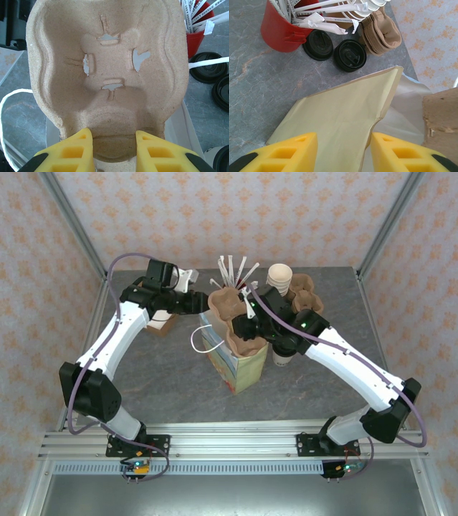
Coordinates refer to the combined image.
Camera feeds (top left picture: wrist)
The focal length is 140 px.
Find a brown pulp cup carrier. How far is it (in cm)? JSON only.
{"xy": [107, 64], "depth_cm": 12.2}
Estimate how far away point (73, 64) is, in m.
0.108
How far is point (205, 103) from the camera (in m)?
0.345
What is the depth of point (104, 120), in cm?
8.8
